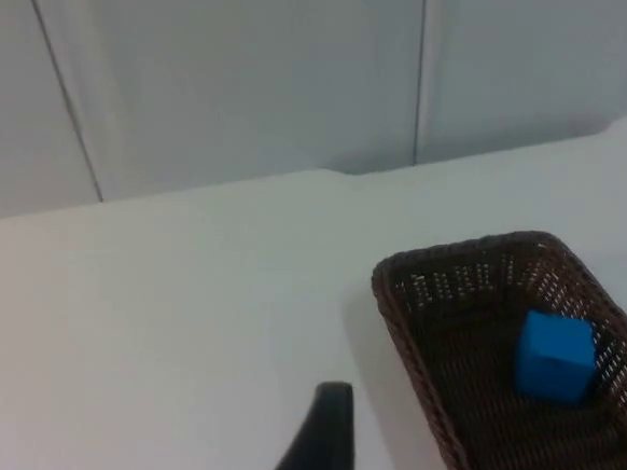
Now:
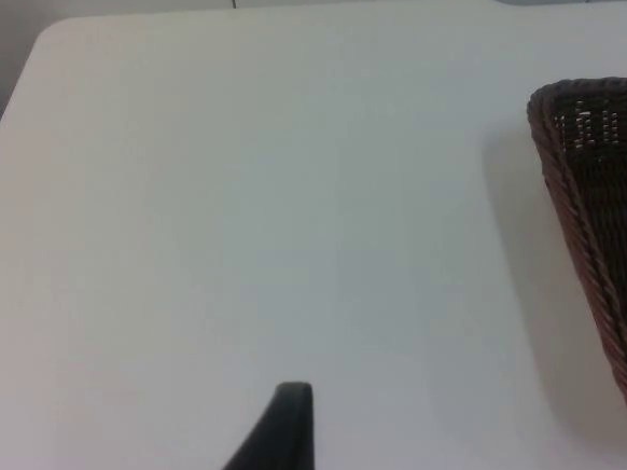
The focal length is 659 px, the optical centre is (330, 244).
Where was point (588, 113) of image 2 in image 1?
[423, 277]
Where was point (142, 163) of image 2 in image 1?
[19, 371]
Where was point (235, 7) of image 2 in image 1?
[101, 200]
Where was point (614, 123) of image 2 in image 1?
[445, 282]
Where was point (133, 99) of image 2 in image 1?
[5, 305]
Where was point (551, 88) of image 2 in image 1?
[388, 262]
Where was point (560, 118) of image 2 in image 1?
[400, 284]
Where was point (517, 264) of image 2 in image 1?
[383, 422]
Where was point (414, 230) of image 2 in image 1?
[289, 402]
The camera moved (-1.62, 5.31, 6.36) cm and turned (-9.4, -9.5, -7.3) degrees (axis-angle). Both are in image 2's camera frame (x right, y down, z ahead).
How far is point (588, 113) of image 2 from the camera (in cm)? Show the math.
Same point in image 1: (423, 277)
Lens distortion: small
With the camera's turn undone = (423, 277) rotated by (9.4, 9.5, 7.3) degrees = (541, 187)
Shift in y = 187 − 113 = 74 px
Pixels from centre = 187 − 244 = -57 px
Depth = (focal length × move down − pixels from centre × move ahead) / shift = (659 × 5.31 − (-57) × 6.36) / 74 = (3499.29 − (-362.52)) / 74 = 3861.81 / 74 = 52.2 cm
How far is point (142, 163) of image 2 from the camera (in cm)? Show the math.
Same point in image 1: (19, 371)
Lens distortion: small
With the camera's turn undone = (19, 371) rotated by (9.4, 9.5, 7.3) degrees = (141, 226)
Shift in y = 226 − 163 = 63 px
Pixels from centre = 226 − 244 = -18 px
Depth = (focal length × move down − pixels from centre × move ahead) / shift = (659 × 5.31 − (-18) × 6.36) / 63 = (3499.29 − (-114.48)) / 63 = 3613.77 / 63 = 57.4 cm
